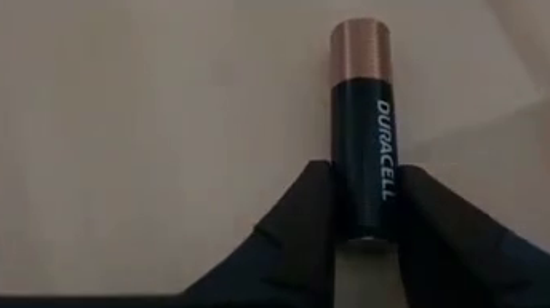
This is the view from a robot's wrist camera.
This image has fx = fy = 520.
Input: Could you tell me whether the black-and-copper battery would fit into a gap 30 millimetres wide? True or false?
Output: true
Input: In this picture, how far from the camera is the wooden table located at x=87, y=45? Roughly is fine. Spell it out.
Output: one hundred twenty millimetres
